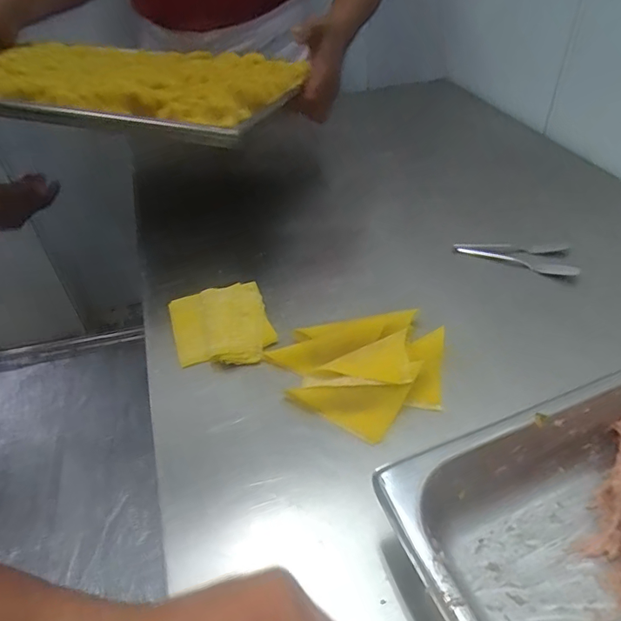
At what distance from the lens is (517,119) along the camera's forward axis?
2.979ft

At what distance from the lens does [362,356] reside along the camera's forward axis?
1.484ft

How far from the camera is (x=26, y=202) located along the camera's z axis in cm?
66.5

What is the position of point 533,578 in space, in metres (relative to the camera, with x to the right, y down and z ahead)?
(0.147, 0.177, 0.325)

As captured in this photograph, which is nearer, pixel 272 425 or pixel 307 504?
pixel 307 504

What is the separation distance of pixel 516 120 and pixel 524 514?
784 millimetres

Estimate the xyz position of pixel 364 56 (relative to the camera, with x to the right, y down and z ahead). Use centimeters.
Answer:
(13.2, -61.9, 119.8)

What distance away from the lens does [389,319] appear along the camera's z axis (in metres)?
0.489

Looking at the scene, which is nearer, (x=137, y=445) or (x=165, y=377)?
(x=165, y=377)

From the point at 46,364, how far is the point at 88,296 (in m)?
0.688

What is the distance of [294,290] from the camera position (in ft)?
1.828

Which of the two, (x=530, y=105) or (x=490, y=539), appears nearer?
(x=490, y=539)

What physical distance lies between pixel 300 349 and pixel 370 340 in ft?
0.222

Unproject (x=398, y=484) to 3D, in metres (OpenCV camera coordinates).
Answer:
(0.056, 0.111, 0.314)

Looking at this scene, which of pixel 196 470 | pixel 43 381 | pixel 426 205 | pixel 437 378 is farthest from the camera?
pixel 43 381

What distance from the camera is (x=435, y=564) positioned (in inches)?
10.81

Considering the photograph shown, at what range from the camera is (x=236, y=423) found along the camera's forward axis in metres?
0.429

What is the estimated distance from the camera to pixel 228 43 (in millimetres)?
889

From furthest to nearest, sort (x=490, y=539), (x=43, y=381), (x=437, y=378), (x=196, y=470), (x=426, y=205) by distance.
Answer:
1. (x=43, y=381)
2. (x=426, y=205)
3. (x=437, y=378)
4. (x=196, y=470)
5. (x=490, y=539)

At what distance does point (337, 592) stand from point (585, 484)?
0.666 ft

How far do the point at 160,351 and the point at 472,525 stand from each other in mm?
321

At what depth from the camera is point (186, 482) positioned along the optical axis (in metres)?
0.392

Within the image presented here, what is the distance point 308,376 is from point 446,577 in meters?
0.213
